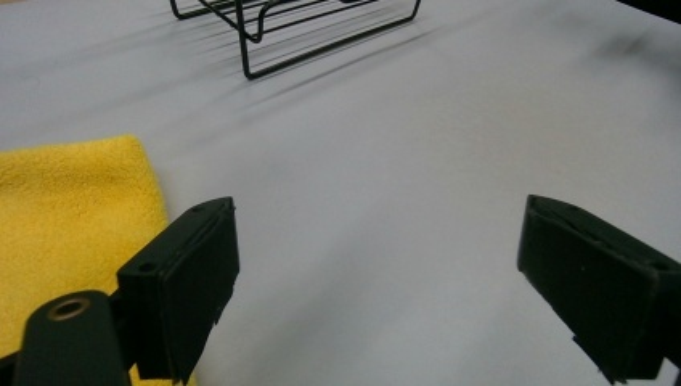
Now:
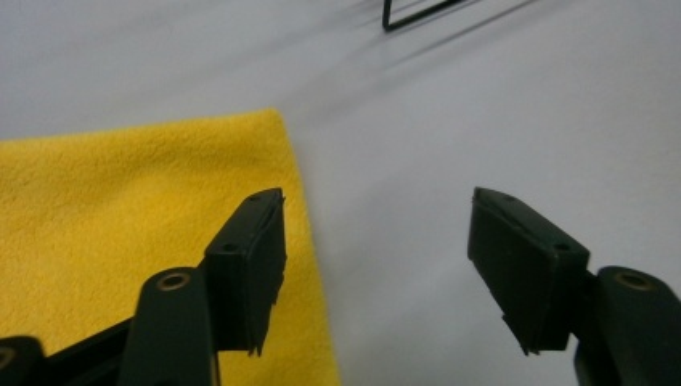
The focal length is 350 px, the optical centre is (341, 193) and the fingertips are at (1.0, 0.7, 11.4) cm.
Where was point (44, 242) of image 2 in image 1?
out of view
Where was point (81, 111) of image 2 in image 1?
out of view
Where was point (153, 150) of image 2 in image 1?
[1, 174]
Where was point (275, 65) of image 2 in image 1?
[144, 108]
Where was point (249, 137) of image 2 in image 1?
[105, 158]
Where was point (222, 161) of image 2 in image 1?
[77, 181]
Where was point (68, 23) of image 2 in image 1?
out of view
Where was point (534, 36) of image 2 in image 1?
[372, 79]
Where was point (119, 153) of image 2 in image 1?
out of view
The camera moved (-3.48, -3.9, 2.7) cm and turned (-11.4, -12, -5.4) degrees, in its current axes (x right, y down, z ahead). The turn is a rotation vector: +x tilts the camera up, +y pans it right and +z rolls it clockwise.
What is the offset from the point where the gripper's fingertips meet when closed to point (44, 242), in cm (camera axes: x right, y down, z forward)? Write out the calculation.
In image 1: out of view, so can't triangulate
Depth by eye ≈ 15.6 cm
Right of the camera ≈ -13.4 cm
Down from the camera ≈ 2.2 cm
Offset = (right, down, depth) − fingertips = (-13.4, 2.2, 15.6) − (1.0, 0.7, 11.4) = (-14.4, 1.5, 4.2) cm
Between the fingers? no
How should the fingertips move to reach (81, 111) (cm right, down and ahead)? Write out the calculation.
In image 1: out of view, so can't triangulate
Depth by eye ≈ 19.4 cm
Right of the camera ≈ -14.6 cm
Down from the camera ≈ -4.6 cm
Offset = (right, down, depth) − fingertips = (-14.6, -4.6, 19.4) − (1.0, 0.7, 11.4) = (-15.6, -5.3, 8.0) cm
Between the fingers? no
